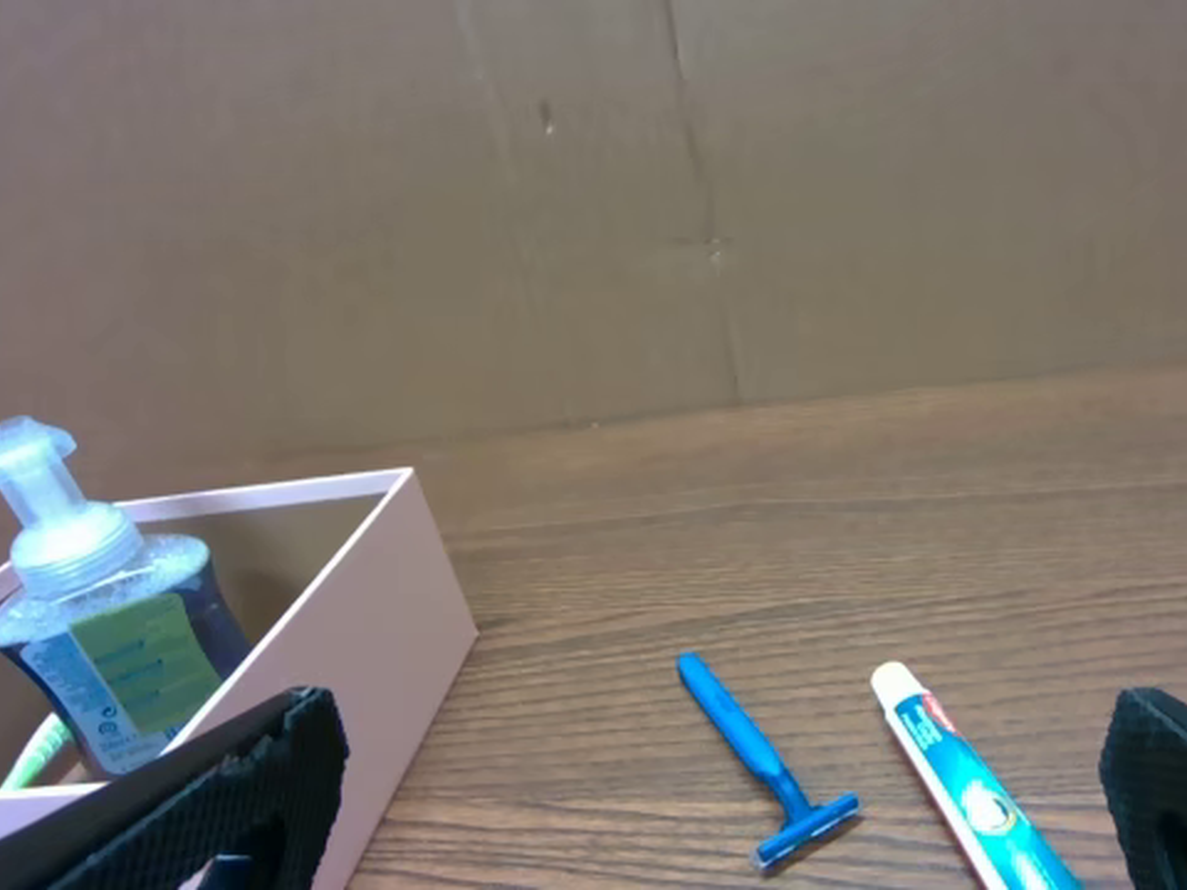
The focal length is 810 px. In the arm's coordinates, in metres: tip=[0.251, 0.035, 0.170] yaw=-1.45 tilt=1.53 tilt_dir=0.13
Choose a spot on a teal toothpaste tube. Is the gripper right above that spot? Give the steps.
Teal toothpaste tube: pixel (1012, 836)
Where the gripper would land: below the picture
Gap right in the picture ≈ 0.067 m
Gap up in the picture ≈ 0.102 m
Picture right, in the arm's axes = (cos(yaw), sin(yaw)) = (cos(-1.45), sin(-1.45)) = (0.121, -0.993)
Picture up, in the arm's axes = (-sin(yaw), cos(yaw)) = (0.993, 0.121)
Move = gap right × picture right + gap up × picture up = 0.067 × (0.121, -0.993) + 0.102 × (0.993, 0.121) = (0.109, -0.054) m
New position = tip + move = (0.251, 0.035) + (0.109, -0.054) = (0.360, -0.019) m
Length of the move = √(0.109² + (-0.054)²) = 0.122 m
Lined up (within 0.02 m)? 0.122 ≥ 0.02, so no
